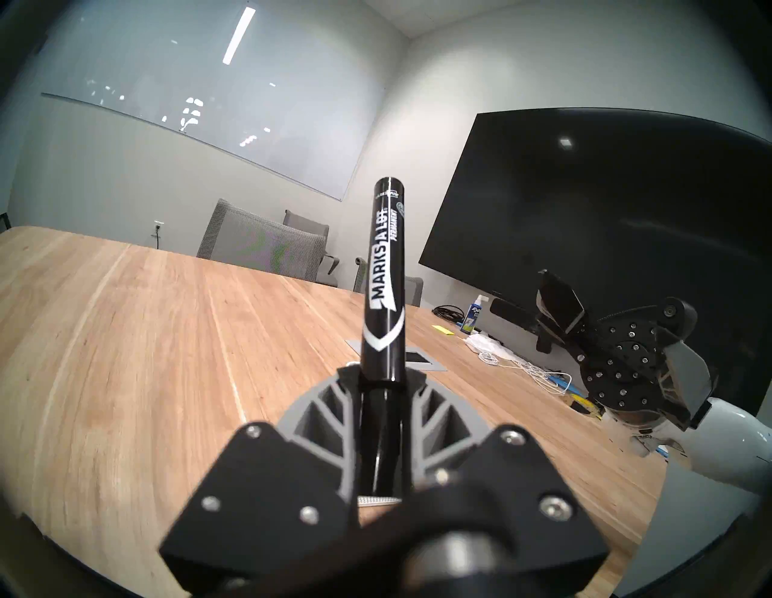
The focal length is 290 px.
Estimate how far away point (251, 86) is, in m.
2.068
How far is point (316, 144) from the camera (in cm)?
252.6
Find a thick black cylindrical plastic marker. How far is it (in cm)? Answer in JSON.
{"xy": [381, 360], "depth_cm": 11.4}
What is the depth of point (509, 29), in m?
1.672
